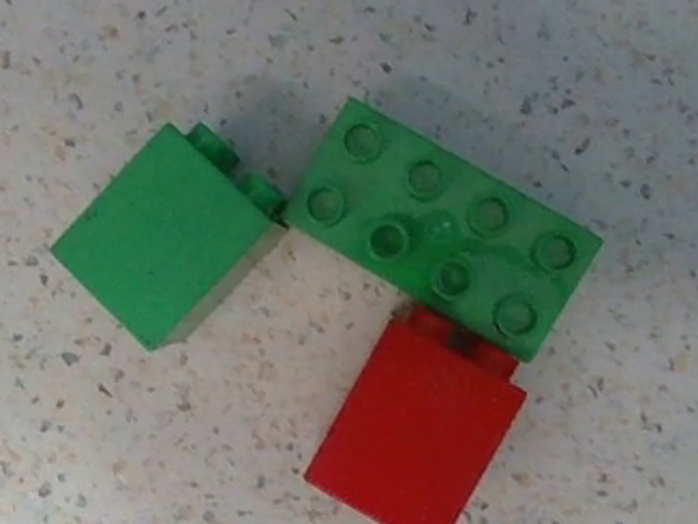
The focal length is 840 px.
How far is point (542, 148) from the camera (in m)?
0.199
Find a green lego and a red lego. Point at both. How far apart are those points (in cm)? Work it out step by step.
Green lego: at (474, 249), depth ≈ 18.2 cm
Red lego: at (431, 409), depth ≈ 17.0 cm
Difference in the image plane ≈ 3.5 cm
Depth difference = 18.2 − 17.0 = 1.2 cm
Total distance = √(difference in the image plane² + depth difference²) = √(3.5² + 1.2²) = 3.7 cm
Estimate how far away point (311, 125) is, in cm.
20.5
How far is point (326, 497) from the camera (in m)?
0.204
